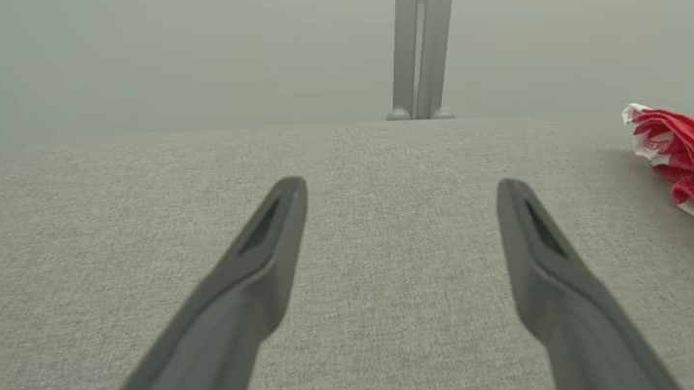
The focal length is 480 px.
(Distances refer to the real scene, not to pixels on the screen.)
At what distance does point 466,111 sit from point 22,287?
634 mm

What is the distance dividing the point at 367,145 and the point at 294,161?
0.062 meters

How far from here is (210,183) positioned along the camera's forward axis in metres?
0.333

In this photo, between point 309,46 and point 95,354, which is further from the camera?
point 309,46

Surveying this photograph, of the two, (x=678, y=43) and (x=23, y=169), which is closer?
(x=23, y=169)

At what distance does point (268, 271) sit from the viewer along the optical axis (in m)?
0.082

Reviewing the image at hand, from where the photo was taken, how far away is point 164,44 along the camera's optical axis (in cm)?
66.4

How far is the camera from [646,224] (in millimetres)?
282

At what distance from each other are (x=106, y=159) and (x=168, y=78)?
0.356 metres

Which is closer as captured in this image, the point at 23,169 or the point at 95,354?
the point at 95,354

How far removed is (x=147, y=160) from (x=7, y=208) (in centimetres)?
9.1

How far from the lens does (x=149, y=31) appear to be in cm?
65.2

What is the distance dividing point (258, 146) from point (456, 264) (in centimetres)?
19.6

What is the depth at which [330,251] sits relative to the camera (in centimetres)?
27.1

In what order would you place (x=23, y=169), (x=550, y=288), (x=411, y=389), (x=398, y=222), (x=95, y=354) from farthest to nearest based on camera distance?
1. (x=23, y=169)
2. (x=398, y=222)
3. (x=95, y=354)
4. (x=411, y=389)
5. (x=550, y=288)

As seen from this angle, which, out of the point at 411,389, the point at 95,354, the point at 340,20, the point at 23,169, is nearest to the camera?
the point at 411,389

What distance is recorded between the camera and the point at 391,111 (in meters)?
0.749

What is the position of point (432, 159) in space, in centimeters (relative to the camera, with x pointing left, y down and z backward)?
(-6.5, -2.8, -35.7)

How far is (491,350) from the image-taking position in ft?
0.703

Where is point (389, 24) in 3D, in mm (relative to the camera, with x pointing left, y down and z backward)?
(-61, -246, -669)

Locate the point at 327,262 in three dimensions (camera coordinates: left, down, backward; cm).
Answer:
(1.0, 3.6, -26.3)

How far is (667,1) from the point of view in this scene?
0.665 metres

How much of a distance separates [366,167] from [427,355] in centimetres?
16.3
